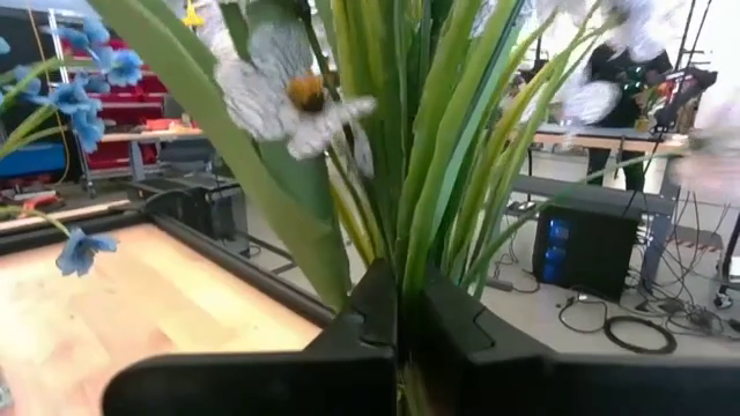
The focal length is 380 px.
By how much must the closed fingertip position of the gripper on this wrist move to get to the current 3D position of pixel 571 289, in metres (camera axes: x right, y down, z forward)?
(1.179, 0.455, 2.117)

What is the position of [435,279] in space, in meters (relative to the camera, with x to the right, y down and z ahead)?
(0.015, 0.017, 0.091)

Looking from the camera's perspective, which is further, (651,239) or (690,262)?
(690,262)

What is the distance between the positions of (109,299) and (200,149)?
2.966 m

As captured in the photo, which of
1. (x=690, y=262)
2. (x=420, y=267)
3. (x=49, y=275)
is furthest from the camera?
(x=690, y=262)

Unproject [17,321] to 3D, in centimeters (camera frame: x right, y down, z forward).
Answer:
(-37.9, 11.9, 39.8)

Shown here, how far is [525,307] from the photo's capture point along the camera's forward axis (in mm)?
2022

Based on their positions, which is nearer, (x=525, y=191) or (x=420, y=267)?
(x=420, y=267)

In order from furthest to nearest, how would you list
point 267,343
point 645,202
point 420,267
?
point 645,202 → point 267,343 → point 420,267

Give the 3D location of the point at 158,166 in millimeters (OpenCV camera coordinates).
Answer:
(-1741, -352, 3042)

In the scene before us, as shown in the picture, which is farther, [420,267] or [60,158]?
[60,158]

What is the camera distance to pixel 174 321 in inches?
15.91

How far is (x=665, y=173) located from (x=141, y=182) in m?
3.122

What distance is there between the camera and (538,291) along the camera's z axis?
7.180ft

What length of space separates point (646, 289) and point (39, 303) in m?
2.638

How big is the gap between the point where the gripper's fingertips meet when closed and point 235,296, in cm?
40.2

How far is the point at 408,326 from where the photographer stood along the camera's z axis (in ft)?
0.306

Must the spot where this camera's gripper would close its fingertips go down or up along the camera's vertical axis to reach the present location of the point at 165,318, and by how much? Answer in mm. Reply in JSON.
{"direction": "down", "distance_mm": 101}

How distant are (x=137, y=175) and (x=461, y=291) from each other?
3413 mm

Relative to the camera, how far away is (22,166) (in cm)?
332.8

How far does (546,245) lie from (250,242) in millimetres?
2023

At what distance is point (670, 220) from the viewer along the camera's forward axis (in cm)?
204.8

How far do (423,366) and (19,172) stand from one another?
4.541 metres

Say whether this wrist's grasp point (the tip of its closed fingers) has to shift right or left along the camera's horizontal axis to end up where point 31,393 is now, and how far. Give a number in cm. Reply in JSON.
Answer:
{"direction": "left", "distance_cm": 29.1}

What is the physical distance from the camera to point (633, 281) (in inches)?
86.00

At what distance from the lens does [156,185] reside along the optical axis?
2211 mm

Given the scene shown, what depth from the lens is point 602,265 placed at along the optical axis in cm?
210.5
